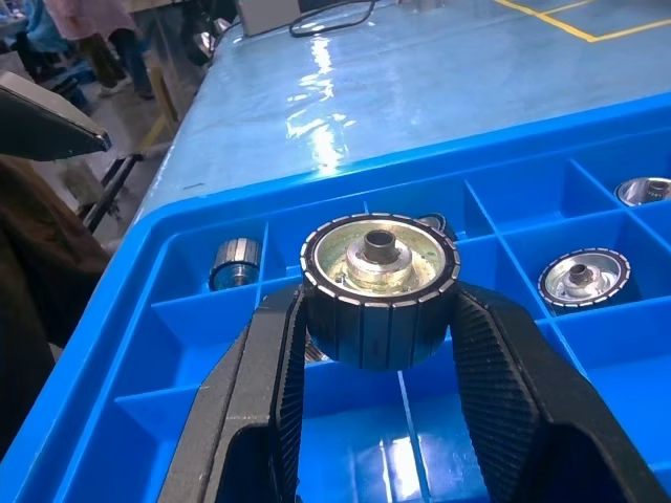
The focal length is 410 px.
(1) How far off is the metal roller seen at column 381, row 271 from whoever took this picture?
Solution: 9.0 centimetres
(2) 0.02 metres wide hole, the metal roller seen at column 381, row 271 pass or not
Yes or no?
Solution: no
